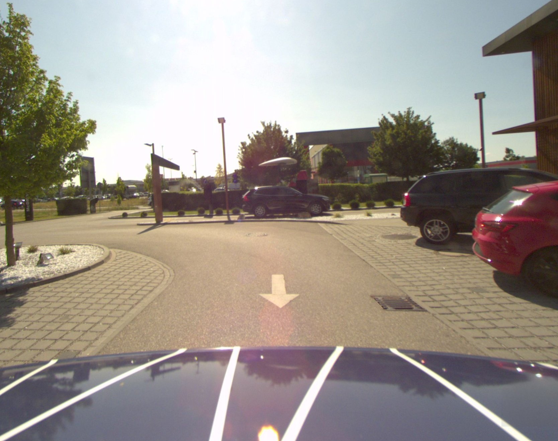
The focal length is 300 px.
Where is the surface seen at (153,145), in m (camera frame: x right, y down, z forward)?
(-11.01, -6.56, 24.83)

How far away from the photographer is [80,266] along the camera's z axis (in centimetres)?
611

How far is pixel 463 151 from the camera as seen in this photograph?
5314cm

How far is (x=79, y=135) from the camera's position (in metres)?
6.04

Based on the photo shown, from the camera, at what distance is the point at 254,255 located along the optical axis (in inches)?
298

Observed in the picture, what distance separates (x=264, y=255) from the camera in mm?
7627

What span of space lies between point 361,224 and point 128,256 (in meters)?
8.36

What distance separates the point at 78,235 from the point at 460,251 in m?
12.7

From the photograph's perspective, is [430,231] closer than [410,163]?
Yes

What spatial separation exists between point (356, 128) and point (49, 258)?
59.5 meters

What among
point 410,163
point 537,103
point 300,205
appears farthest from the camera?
point 410,163

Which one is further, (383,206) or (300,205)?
(383,206)

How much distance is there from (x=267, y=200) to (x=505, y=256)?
1192 centimetres

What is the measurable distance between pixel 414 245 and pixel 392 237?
45.2 inches

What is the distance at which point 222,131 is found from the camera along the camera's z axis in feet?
60.1

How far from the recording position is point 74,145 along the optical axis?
5463 millimetres

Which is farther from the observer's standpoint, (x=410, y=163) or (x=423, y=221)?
(x=410, y=163)

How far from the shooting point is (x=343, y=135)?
59.9 m

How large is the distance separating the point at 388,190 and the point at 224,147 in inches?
501

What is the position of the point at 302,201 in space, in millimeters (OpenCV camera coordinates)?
(1091, -1022, 15944)

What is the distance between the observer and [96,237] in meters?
10.8

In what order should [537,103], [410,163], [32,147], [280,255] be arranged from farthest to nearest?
1. [410,163]
2. [537,103]
3. [280,255]
4. [32,147]

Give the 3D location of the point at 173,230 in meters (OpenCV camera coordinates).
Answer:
(-4.44, 0.42, 12.25)
